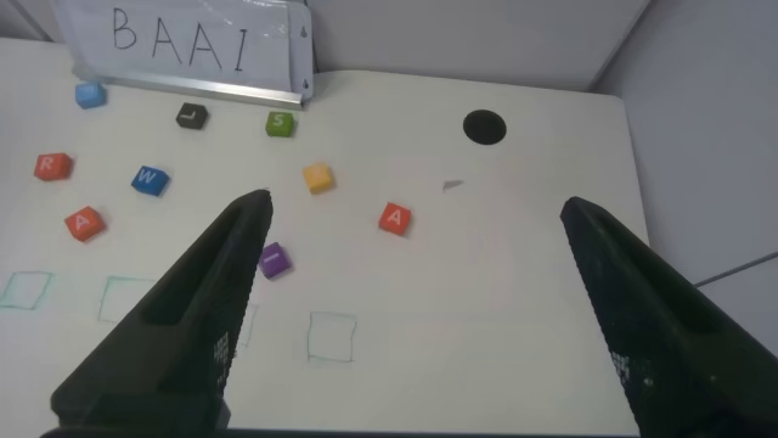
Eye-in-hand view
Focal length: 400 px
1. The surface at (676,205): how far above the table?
It's 4 cm up.
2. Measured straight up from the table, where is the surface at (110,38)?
It's 5 cm up.
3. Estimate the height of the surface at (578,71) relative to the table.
It's 2 cm up.
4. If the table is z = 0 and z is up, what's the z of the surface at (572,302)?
Its height is 0 cm.
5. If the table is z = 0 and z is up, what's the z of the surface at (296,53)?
It's 7 cm up.
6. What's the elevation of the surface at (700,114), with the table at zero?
Its height is 10 cm.
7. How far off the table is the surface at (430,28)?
Its height is 8 cm.
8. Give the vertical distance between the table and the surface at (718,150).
Its height is 11 cm.
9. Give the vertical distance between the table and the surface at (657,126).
Its height is 5 cm.
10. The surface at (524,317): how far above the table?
Its height is 0 cm.
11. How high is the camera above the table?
It's 43 cm up.
